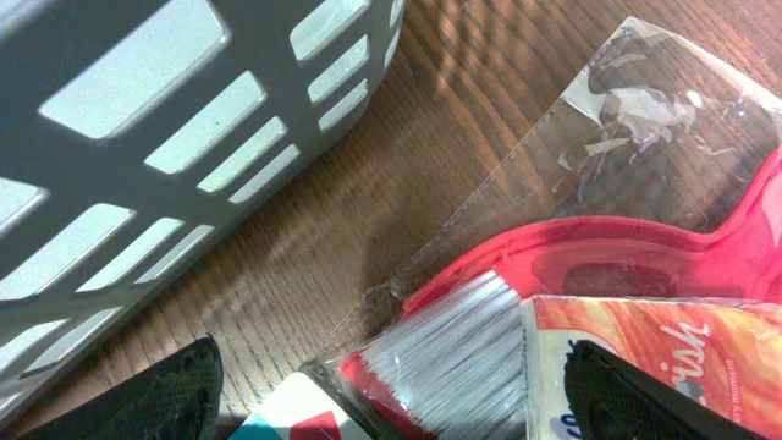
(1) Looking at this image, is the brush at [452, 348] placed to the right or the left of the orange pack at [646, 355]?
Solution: left
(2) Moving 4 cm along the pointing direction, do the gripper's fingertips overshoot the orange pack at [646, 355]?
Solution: Yes.
